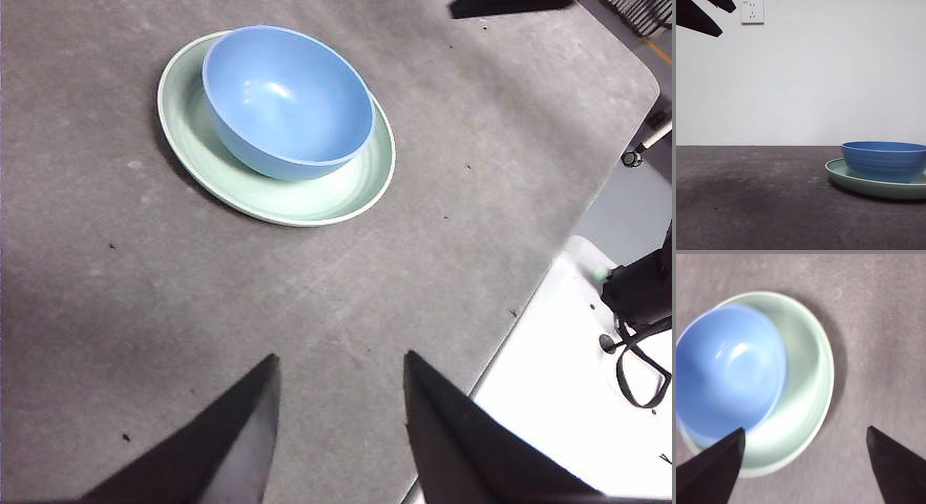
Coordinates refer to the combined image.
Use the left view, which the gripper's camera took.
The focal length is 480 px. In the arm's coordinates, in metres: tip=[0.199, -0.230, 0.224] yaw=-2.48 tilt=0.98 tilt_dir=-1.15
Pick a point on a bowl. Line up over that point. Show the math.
Bowl: at (286, 100)
Spot straight below the gripper: (233, 482)
Error right in the image ~ 0.006 m
Error up in the image ~ 0.309 m
Image right, in the arm's axes = (cos(yaw), sin(yaw)) = (cos(-2.48), sin(-2.48)) = (-0.789, -0.614)
Image up, in the arm's axes = (-sin(yaw), cos(yaw)) = (0.614, -0.789)
Move = error right * image right + error up * image up = 0.006 * (-0.789, -0.614) + 0.309 * (0.614, -0.789) = (0.185, -0.247) m
Goal = tip + move = (0.199, -0.230) + (0.185, -0.247) = (0.384, -0.477) m
Distance to move = sqrt(0.185**2 + (-0.247)**2) = 0.309 m
Lined up before the move (within 0.02 m)? 0.309 >= 0.02, so no
